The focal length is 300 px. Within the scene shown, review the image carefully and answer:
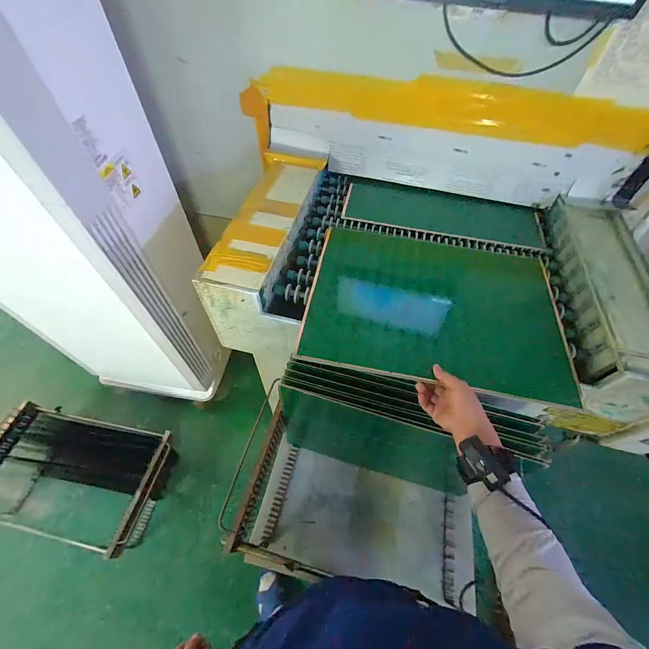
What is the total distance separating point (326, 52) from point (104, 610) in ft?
6.767

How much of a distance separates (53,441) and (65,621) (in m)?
0.704

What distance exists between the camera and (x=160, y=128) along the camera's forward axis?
991 millimetres

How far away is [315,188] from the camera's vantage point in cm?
100.4

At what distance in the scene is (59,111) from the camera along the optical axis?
58.6 cm

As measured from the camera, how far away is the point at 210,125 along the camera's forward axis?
99.2 centimetres

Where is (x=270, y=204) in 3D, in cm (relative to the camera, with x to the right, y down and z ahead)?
(-14.3, -31.8, 80.8)

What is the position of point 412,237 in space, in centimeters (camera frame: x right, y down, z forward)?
(25.2, -25.0, 87.0)

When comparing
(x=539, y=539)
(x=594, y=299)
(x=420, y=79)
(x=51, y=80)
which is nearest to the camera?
(x=539, y=539)

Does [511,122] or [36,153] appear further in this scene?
[511,122]

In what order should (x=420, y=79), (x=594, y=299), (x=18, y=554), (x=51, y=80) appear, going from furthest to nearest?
(x=18, y=554)
(x=420, y=79)
(x=594, y=299)
(x=51, y=80)

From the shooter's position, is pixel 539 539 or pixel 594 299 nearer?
pixel 539 539

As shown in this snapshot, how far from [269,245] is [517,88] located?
0.754 m

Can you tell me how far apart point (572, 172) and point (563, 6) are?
42.2 centimetres

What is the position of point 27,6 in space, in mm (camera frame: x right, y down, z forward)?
(-502, -538, 514)

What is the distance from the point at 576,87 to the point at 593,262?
0.434 meters

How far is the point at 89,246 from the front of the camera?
73.9 cm

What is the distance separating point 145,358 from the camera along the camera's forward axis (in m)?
1.686

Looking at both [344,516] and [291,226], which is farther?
[344,516]

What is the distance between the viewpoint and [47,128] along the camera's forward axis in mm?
576

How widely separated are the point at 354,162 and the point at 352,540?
3.741 feet

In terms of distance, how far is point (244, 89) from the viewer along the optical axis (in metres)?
0.894

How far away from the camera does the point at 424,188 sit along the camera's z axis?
1.029 meters
